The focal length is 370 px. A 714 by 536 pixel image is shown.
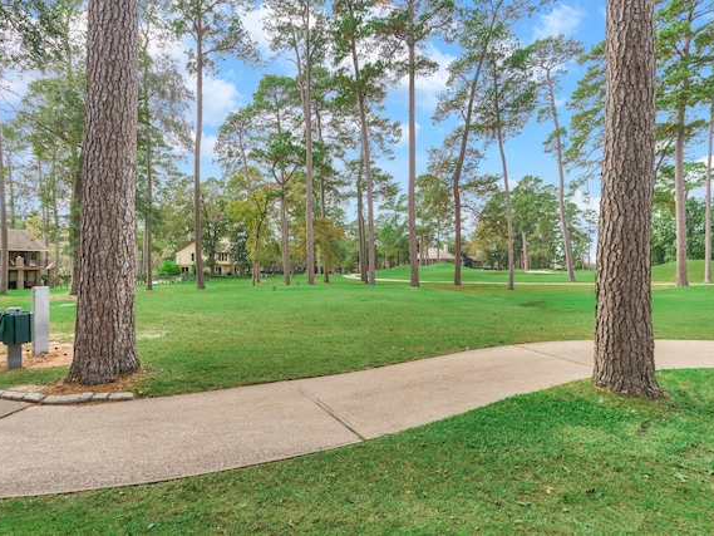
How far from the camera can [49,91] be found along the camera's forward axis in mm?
16085

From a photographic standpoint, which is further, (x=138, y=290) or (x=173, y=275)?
(x=173, y=275)

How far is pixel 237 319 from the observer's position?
9.14m

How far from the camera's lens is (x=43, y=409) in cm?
360

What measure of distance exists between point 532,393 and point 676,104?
20291 millimetres

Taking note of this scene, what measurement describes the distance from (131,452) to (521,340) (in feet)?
20.9

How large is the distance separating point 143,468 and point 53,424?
4.81 ft

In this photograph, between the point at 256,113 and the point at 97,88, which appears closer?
the point at 97,88

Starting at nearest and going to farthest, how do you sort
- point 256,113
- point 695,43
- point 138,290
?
point 695,43 → point 138,290 → point 256,113

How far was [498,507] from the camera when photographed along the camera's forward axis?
6.87 ft

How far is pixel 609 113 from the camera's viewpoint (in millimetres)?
3871

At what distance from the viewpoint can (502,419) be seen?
330 centimetres

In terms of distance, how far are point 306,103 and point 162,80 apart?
7.51m

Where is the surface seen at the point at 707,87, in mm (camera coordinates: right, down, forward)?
(14775, -7646, 16274)

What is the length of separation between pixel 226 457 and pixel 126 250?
10.4ft

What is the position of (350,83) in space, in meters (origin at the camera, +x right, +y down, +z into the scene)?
(-0.37, -10.18, 20.51)

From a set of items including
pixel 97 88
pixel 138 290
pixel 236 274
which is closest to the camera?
pixel 97 88

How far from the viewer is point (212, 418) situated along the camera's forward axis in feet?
11.1

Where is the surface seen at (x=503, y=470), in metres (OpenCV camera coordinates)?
(0.96, 1.33, 2.48)

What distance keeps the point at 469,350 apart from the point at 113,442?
5058mm

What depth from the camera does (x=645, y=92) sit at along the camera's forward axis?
3745 millimetres

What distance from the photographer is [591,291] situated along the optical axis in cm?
2059

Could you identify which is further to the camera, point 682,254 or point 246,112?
point 246,112
